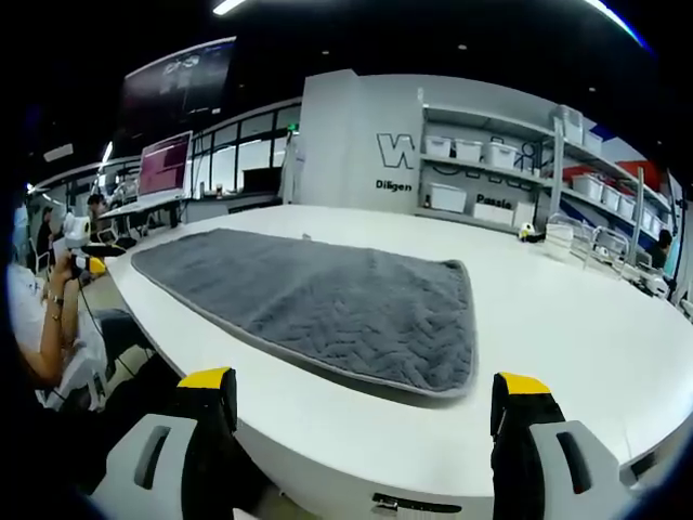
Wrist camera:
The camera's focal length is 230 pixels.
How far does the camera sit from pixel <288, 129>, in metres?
3.348
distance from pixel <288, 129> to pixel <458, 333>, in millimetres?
4245
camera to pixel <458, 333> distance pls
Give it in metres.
0.209
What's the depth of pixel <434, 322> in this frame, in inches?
9.1
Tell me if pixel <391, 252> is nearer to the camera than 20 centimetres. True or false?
false
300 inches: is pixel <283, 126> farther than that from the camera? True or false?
false
